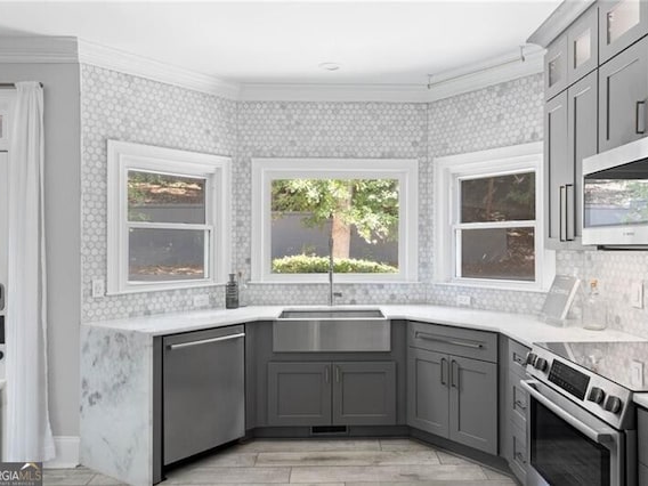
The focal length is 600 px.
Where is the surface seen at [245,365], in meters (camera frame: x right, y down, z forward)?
(-0.54, 0.84, 4.11)

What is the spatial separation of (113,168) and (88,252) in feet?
1.91

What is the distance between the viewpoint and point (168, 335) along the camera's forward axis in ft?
11.7

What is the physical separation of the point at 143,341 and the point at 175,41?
188cm

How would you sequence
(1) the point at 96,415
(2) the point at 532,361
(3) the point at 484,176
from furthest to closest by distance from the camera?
(3) the point at 484,176 → (1) the point at 96,415 → (2) the point at 532,361

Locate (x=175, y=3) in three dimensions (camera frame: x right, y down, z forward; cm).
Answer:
(-80, -128, 323)

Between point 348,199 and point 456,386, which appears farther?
point 348,199

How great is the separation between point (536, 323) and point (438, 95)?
78.4 inches

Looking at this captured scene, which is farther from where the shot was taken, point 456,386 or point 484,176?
point 484,176

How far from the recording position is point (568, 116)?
10.5 ft

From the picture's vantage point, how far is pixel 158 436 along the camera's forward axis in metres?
3.52

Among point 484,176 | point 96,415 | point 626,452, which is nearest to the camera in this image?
point 626,452

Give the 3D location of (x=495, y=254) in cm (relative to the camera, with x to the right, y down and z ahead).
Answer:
(129, 9, 448)

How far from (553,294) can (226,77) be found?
2.84m

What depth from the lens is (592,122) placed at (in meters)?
2.90

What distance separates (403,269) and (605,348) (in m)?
2.23

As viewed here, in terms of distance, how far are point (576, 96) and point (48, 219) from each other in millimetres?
3194

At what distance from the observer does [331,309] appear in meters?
4.66

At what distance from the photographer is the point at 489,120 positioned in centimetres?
439

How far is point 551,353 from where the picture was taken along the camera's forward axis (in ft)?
9.00

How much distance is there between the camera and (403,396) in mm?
4177

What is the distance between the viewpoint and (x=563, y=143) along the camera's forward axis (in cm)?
327

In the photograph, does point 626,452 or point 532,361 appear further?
point 532,361
